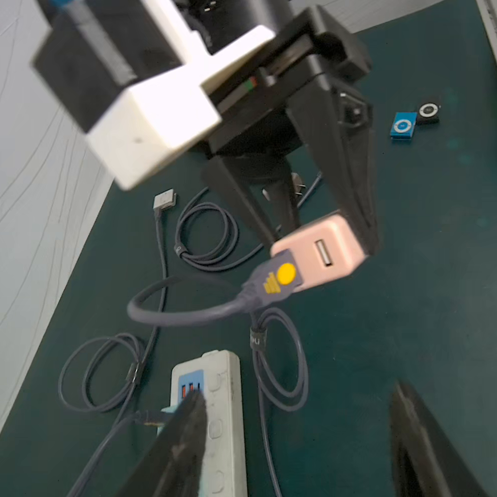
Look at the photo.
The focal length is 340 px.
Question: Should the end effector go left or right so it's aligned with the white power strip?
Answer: Left

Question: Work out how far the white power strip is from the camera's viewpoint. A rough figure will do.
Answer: Around 38 cm

